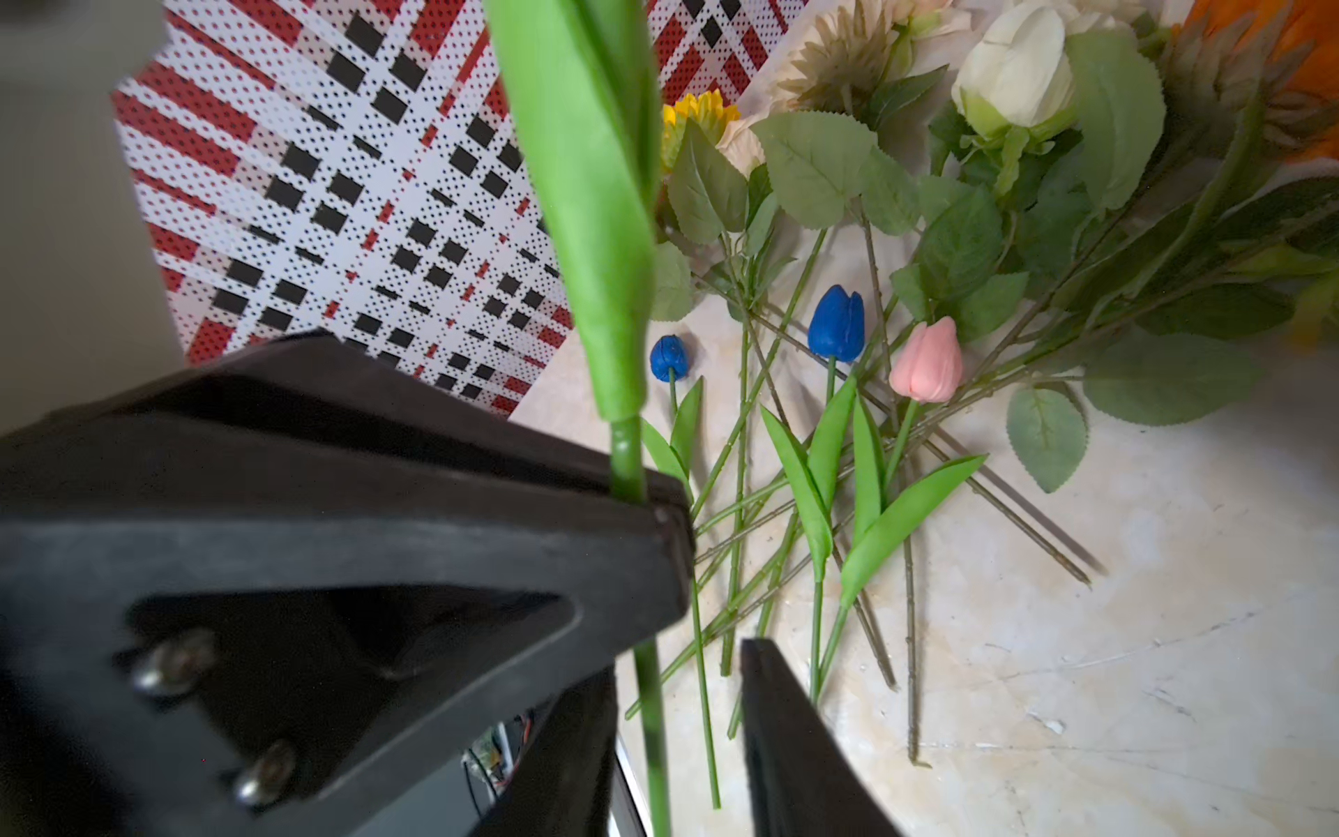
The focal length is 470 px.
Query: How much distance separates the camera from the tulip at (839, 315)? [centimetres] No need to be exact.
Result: Approx. 30 centimetres
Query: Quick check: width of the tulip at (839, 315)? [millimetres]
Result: Approx. 33 millimetres
